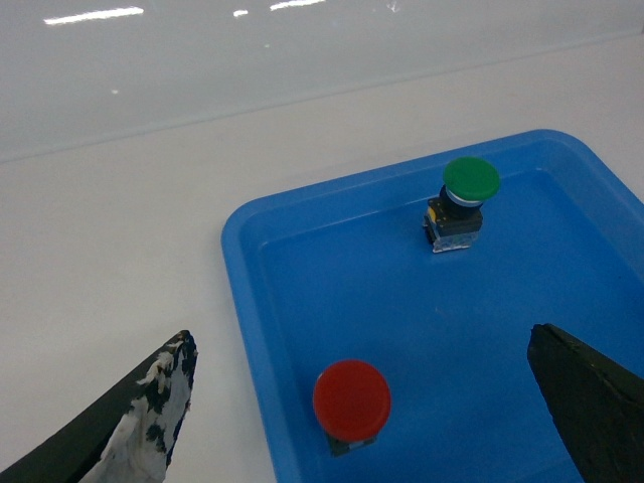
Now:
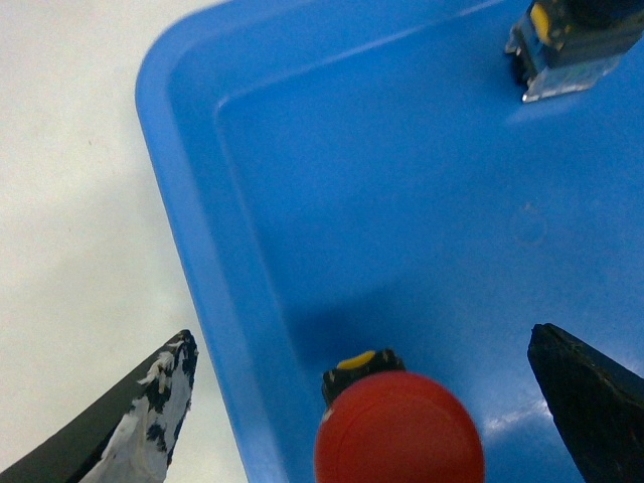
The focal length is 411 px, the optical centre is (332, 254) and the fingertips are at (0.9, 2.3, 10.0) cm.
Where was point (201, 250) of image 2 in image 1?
[251, 317]
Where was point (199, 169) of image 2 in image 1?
[252, 272]
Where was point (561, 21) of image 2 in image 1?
[441, 215]
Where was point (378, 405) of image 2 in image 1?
[346, 371]
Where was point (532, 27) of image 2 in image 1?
[430, 216]
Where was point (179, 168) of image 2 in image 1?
[242, 273]
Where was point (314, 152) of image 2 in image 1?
[314, 273]
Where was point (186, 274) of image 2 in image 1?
[242, 330]
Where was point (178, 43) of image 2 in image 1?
[248, 211]
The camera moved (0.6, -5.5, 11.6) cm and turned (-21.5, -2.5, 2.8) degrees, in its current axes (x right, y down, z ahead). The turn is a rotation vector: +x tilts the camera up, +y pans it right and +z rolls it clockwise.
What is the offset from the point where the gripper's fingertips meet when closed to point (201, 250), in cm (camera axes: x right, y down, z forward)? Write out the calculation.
In image 1: (251, 317)
Lens distortion: small
With the camera's turn undone = (251, 317) rotated by (21.5, 2.5, -2.8) degrees = (268, 164)
Shift in y = 164 - 250 = -86 px
Pixels from centre = 164 - 254 = -90 px
Depth = (focal length · move down - pixels from centre · move ahead) / shift = (411 · (-5.5) - (-90) · 11.6) / (-86) = (-2260.5 - (-1044)) / (-86) = -1216.5 / (-86) = 14.1 cm
Right of the camera = (x - centre x) · depth / focal length = (201 - 332) · 14.1 / 411 = -4.5 cm
Down from the camera = (y - centre y) · depth / focal length = (250 - 254) · 14.1 / 411 = -0.1 cm
From the fingertips = (right, down, depth) - fingertips = (-4.5, -0.1, 14.1) - (0.9, 2.3, 10.0) = (-5.4, -2.4, 4.1) cm
Would closing now pinch that exact spot? no
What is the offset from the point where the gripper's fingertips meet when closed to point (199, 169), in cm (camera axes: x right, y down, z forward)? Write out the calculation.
In image 1: (252, 272)
Lens distortion: small
With the camera's turn undone = (252, 272) rotated by (21.5, 2.5, -2.8) degrees = (264, 117)
Shift in x = 264 - 199 = 65 px
Pixels from centre = 264 - 332 = -68 px
Depth = (focal length · move right - pixels from centre · move ahead) / shift = (411 · 0.6 - (-68) · 11.6) / 65 = (246.6 - (-788.8)) / 65 = 1035.4 / 65 = 15.9 cm
Right of the camera = (x - centre x) · depth / focal length = (199 - 332) · 15.9 / 411 = -5.1 cm
Down from the camera = (y - centre y) · depth / focal length = (169 - 254) · 15.9 / 411 = -3.3 cm
From the fingertips = (right, down, depth) - fingertips = (-5.1, -3.3, 15.9) - (0.9, 2.3, 10.0) = (-6.0, -5.6, 5.9) cm
Would closing now pinch that exact spot? no
